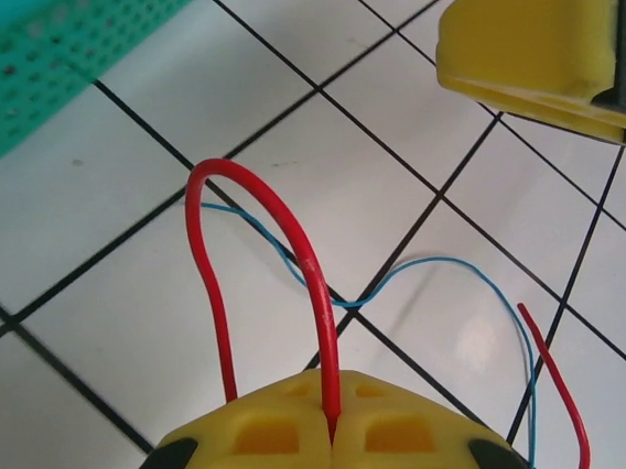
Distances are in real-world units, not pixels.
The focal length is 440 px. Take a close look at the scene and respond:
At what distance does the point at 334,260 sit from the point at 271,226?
3.6cm

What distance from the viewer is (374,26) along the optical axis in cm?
31.5

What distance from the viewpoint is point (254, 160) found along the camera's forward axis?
23.2 centimetres

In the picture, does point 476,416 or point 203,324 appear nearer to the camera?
point 203,324

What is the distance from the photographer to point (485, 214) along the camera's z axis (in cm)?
27.1

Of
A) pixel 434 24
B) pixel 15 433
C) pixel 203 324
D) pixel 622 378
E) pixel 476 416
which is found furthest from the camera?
pixel 434 24

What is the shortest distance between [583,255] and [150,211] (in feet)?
0.885

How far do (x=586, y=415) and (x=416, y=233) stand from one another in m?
0.135

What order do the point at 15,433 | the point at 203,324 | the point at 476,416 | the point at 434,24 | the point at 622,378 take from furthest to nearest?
the point at 434,24 > the point at 622,378 > the point at 476,416 > the point at 203,324 > the point at 15,433

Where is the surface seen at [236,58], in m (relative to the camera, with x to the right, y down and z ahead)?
(-0.045, -0.104, 0.259)

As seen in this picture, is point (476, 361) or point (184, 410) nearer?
point (184, 410)

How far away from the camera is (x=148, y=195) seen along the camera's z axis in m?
0.205

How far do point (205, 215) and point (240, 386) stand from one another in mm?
81

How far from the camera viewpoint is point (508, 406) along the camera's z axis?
218 millimetres

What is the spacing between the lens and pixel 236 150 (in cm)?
23.1

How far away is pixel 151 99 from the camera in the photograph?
0.228 metres

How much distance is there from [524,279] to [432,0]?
9.63 inches

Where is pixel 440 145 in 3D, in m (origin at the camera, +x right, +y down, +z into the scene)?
(0.084, -0.058, 0.284)

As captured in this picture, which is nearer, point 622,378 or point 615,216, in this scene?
point 622,378

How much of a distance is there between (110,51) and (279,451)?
7.80 inches

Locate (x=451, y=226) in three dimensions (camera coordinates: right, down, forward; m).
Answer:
(0.082, -0.005, 0.257)

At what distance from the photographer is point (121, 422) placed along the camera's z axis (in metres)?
0.164

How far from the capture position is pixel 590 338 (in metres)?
0.255
